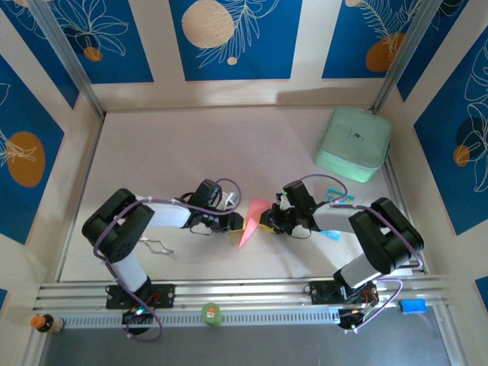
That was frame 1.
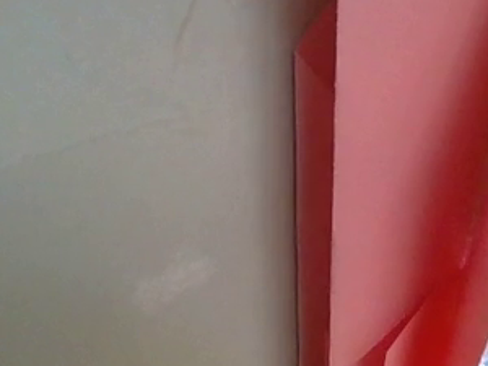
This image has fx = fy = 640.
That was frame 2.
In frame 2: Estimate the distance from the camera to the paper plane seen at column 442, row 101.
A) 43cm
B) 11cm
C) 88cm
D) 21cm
B)
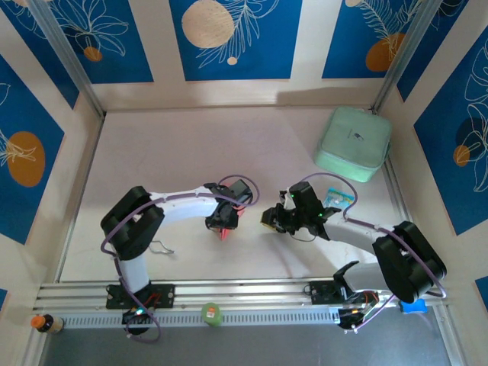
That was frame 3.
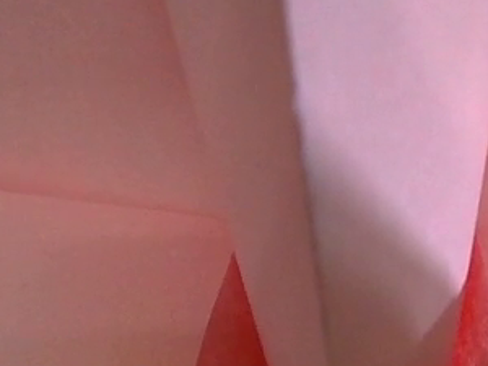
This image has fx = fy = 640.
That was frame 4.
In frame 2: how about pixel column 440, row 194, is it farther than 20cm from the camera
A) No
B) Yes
A)
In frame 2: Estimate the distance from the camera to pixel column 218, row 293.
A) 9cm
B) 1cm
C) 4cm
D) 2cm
A)
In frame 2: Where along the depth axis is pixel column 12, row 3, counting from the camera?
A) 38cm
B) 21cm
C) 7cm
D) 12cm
C)
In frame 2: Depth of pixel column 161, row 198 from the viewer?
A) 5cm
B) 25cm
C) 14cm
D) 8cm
D)
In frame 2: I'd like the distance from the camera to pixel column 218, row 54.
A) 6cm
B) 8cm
B)
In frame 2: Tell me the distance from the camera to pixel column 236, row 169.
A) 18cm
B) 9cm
B)
